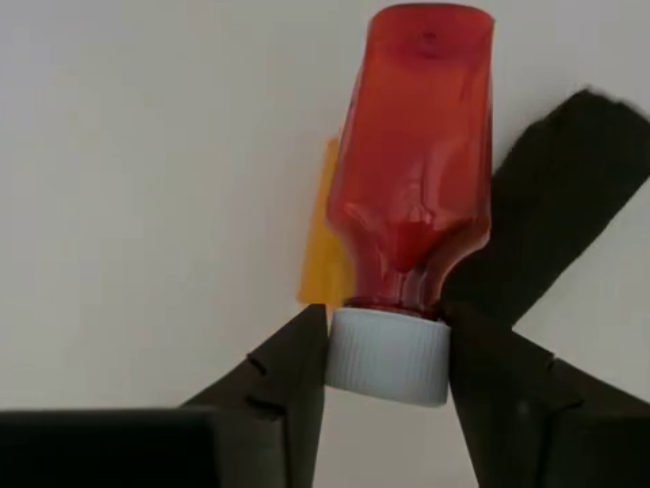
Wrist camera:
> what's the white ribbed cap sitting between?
It's between the two dark gripper fingers.
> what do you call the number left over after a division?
the remainder
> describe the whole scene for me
A dark two-finger gripper holds a red translucent bottle by its white ribbed cap, with the cap toward the bottom of the frame. Behind the bottle are a yellow-orange object, mostly hidden, and a dark elongated object. The background is a plain, pale surface.
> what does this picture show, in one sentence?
A gripper holding a red translucent bottle by its white cap above a pale surface with a yellow-orange item and a dark elongated item on it.
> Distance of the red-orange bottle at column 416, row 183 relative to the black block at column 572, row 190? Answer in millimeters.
About 106mm
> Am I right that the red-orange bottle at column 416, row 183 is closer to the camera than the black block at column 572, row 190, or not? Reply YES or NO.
YES
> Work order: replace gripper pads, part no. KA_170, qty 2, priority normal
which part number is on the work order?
The part number is KA_170.
